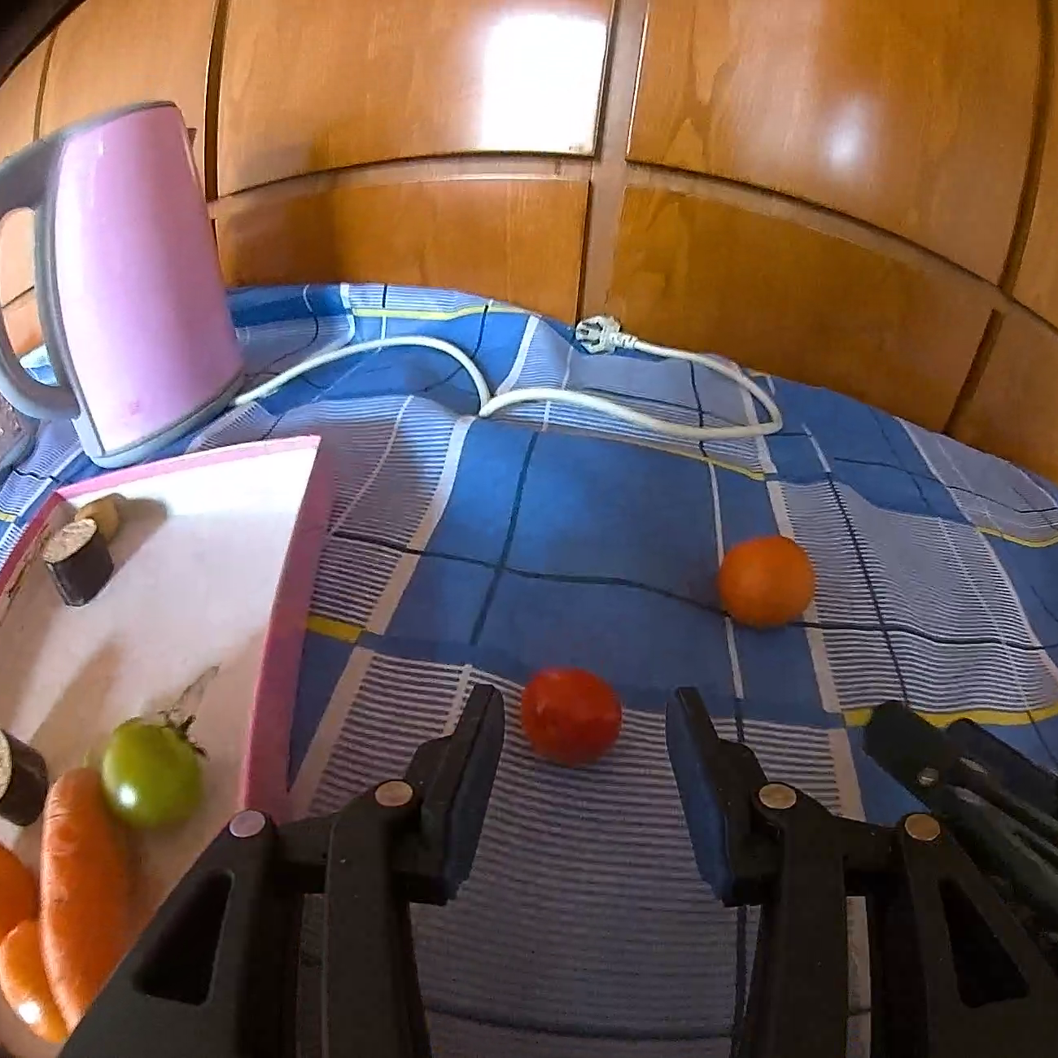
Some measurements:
If the image were wrongly displayed as its mirror image, which way would one look from the orange seen at (767, 581) to find the red tomato seen at (571, 714), left or right?
right
In image terms, which way, right or left, should the gripper shift to go from the orange seen at (767, 581) over to the red tomato seen at (571, 714)?
left
